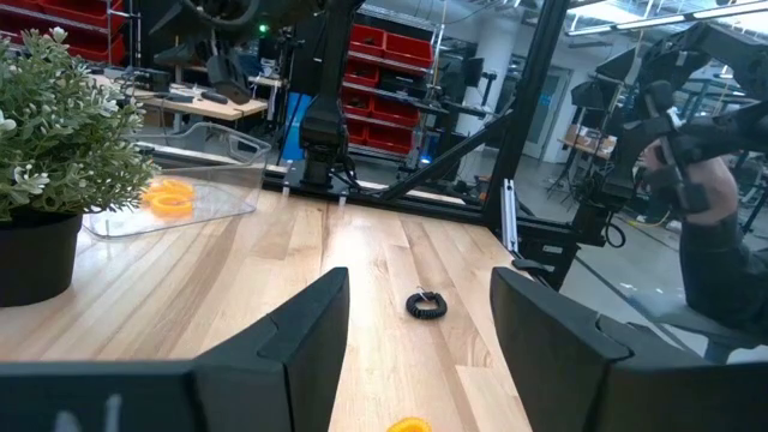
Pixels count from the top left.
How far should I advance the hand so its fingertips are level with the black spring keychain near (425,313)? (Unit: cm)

28.7 centimeters

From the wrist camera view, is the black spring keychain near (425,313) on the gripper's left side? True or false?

false

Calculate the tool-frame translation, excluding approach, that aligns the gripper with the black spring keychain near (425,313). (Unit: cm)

3.3 centimeters right, then 19.9 centimeters down

